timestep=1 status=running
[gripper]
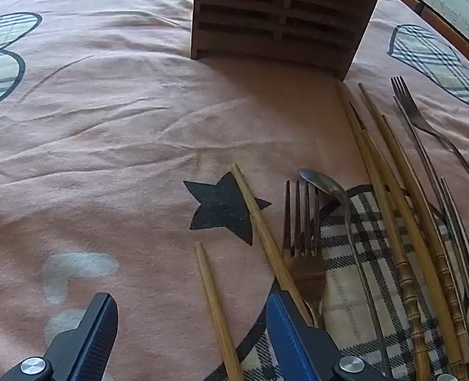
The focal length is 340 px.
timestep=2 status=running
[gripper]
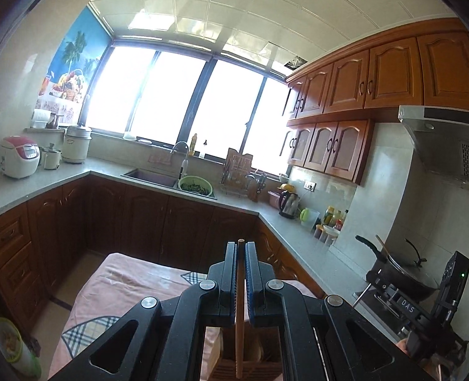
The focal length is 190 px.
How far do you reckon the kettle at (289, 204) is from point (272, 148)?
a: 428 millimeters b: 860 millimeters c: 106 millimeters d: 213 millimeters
b
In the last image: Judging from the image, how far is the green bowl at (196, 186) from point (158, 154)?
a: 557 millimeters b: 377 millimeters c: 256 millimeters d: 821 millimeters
a
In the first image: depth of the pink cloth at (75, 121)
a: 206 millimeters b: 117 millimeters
a
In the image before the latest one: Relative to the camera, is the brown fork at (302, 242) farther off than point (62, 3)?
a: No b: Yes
a
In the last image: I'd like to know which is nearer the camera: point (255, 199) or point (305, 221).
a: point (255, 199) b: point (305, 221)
b
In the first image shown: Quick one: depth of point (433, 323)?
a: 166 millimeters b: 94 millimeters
a
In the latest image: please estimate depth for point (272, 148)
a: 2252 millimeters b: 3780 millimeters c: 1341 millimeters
a
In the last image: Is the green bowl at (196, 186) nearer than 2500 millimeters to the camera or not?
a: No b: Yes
b
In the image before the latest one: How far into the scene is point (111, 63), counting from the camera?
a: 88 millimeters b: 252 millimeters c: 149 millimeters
b
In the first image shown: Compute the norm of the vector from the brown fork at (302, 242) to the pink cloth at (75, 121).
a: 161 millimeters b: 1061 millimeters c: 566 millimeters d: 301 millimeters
a
